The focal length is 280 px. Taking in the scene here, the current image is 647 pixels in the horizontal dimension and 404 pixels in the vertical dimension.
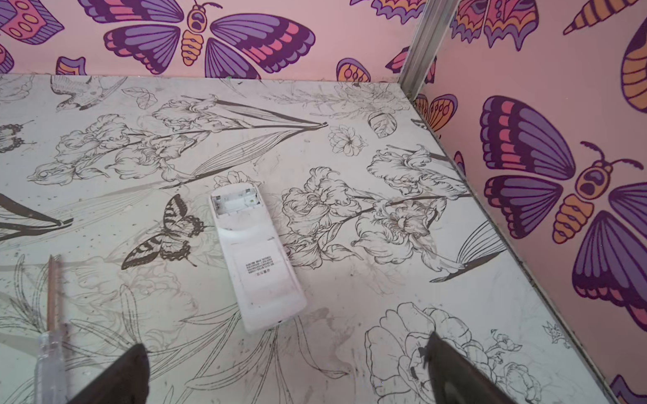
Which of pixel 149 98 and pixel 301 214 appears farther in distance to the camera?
pixel 149 98

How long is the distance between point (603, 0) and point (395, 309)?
0.340 m

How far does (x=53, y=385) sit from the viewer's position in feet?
0.585

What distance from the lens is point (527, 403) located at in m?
0.244

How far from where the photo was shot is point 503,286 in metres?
0.308

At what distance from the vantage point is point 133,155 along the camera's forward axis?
0.321 meters

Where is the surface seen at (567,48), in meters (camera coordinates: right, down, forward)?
(0.257, -0.154, 0.336)

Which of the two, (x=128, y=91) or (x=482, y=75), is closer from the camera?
(x=128, y=91)

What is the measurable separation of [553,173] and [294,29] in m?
0.410

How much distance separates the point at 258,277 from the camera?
0.793ft

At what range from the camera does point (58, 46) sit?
397 mm

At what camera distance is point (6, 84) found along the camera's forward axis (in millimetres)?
358

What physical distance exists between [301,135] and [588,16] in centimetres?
31.7

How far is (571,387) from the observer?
0.259 metres

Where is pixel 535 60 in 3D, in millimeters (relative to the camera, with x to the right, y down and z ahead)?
(247, -158, 367)

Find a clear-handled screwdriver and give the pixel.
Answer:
[50, 345]

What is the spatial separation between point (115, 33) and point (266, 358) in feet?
1.645

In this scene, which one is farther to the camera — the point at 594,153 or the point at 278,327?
the point at 594,153
